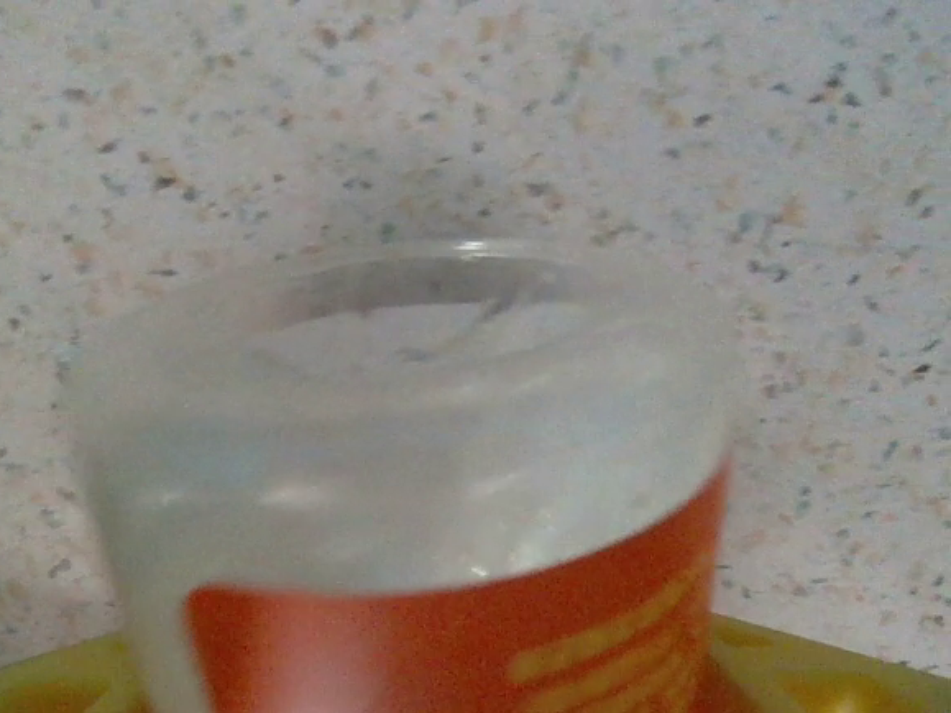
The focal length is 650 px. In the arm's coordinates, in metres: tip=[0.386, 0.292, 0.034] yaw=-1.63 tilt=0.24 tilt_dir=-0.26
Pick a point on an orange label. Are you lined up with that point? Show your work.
Orange label: pixel (426, 666)
Going straight down, the gripper lands at: (430, 571)
Offset right in the picture ~ -0.003 m
Offset up in the picture ~ 0.021 m (measured parallel to the ground, though from here the point appears below the landing spot)
Picture right, in the arm's axes = (cos(yaw), sin(yaw)) = (cos(-1.63), sin(-1.63)) = (-0.059, -0.998)
Picture up, in the arm's axes = (-sin(yaw), cos(yaw)) = (0.998, -0.059)
Move = offset right * picture right + offset up * picture up = -0.003 * (-0.059, -0.998) + 0.021 * (0.998, -0.059) = (0.021, 0.002) m
Goal = tip + move = (0.386, 0.292) + (0.021, 0.002) = (0.407, 0.294) m
Length of the move = sqrt(0.021**2 + 0.002**2) = 0.021 m
Lined up (within 0.02 m)? 0.021 >= 0.02, so no
